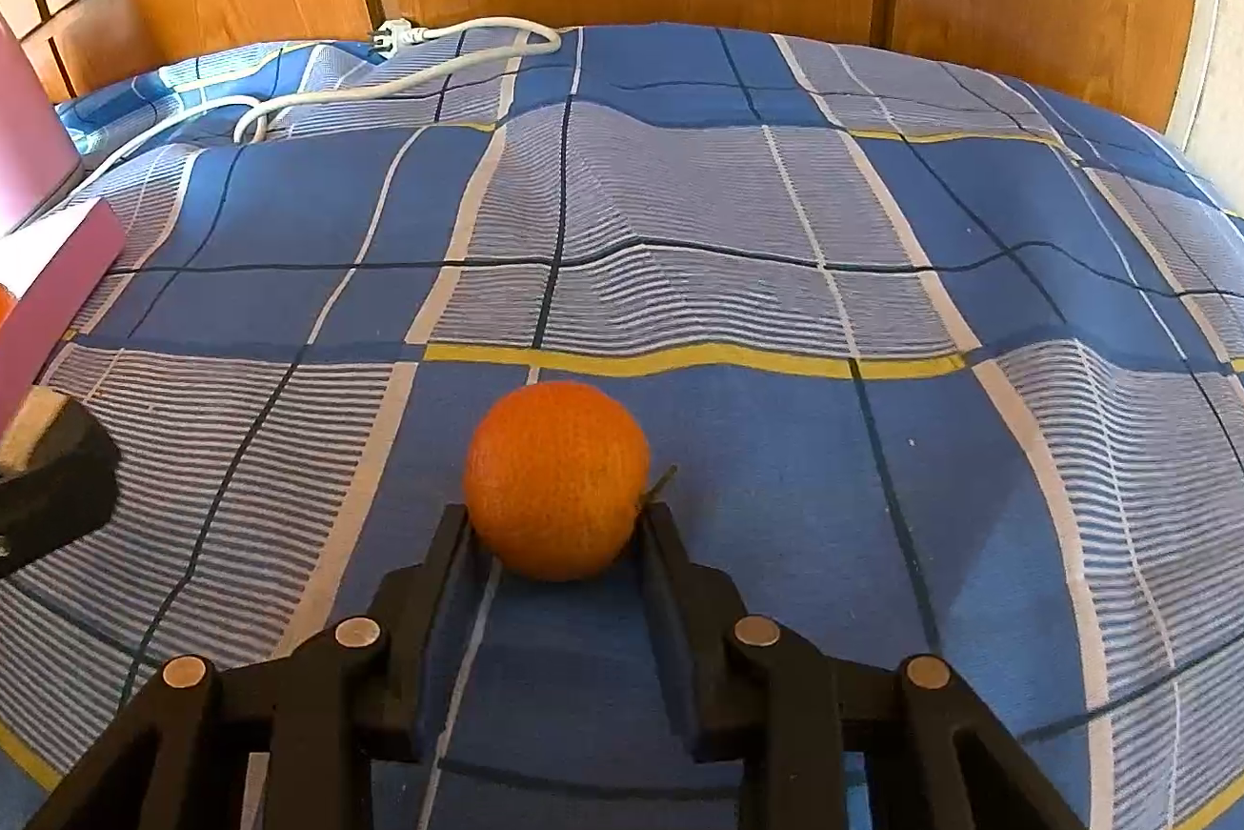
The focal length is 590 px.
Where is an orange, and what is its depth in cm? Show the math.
Pixel: (558, 462)
Edges: (527, 575), (579, 383)
Size in the image = √((579 − 527)² + (575 − 383)²) = 199 px
Physical size ≈ 3.8 cm
Distance = focal length × physical size / size in the image = 590 × 3.8 / 199 = 11.3 cm
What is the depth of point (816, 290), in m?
0.173
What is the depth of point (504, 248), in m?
0.205
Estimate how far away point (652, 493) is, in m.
0.131
